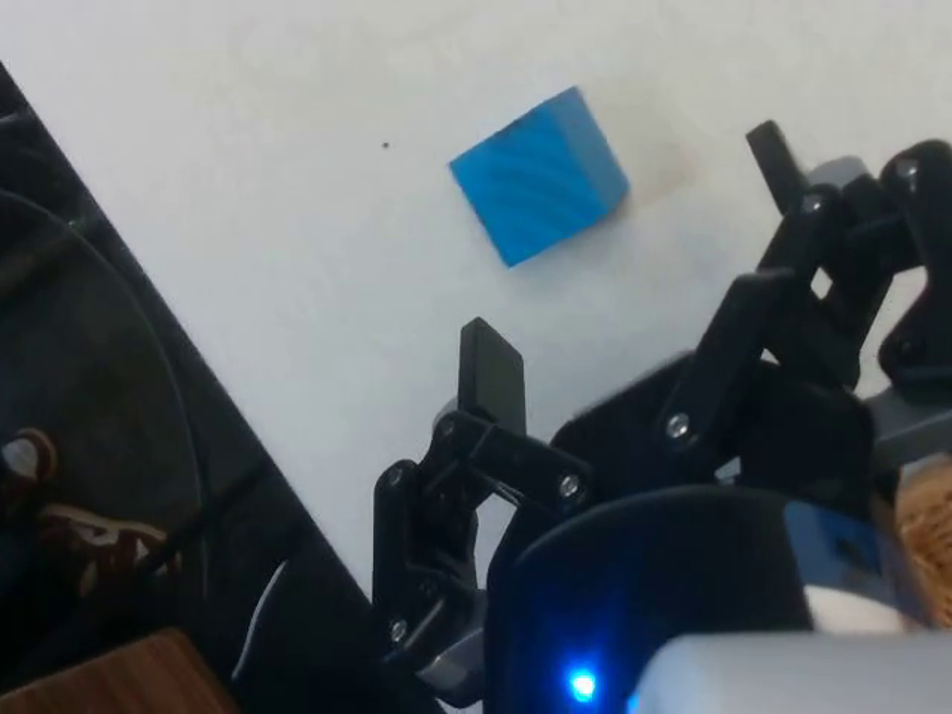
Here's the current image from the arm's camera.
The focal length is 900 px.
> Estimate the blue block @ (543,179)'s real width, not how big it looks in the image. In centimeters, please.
6.4 cm
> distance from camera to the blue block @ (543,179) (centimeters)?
35.2 cm
